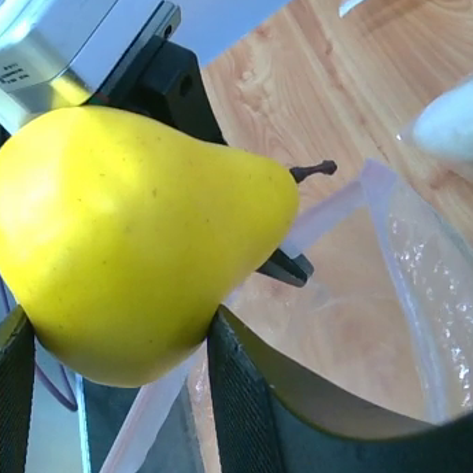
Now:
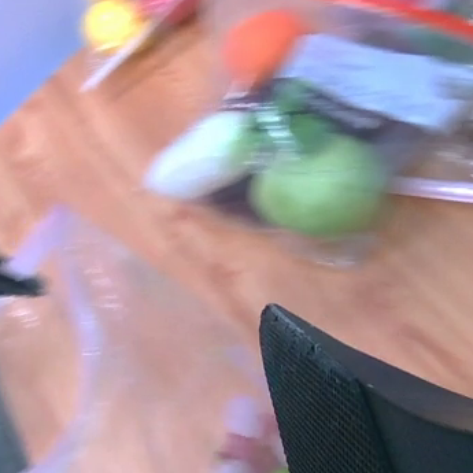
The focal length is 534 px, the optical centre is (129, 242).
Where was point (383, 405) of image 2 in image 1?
on the gripper
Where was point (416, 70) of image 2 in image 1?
out of view
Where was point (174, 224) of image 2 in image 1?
[431, 193]
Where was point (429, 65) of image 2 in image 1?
out of view
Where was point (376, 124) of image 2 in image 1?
out of view
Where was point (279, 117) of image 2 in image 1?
out of view
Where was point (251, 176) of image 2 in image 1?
out of view
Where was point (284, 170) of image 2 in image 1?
out of view
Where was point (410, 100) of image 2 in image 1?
out of view
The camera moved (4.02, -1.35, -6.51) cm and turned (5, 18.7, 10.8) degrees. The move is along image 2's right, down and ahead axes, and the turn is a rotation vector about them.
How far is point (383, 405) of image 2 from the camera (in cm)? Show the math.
Same point in image 1: it moves with the camera, so can't triangulate
Depth ≈ 8.0 cm
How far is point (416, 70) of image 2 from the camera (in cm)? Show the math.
Same point in image 1: out of view, so can't triangulate
Depth ≈ 38.2 cm
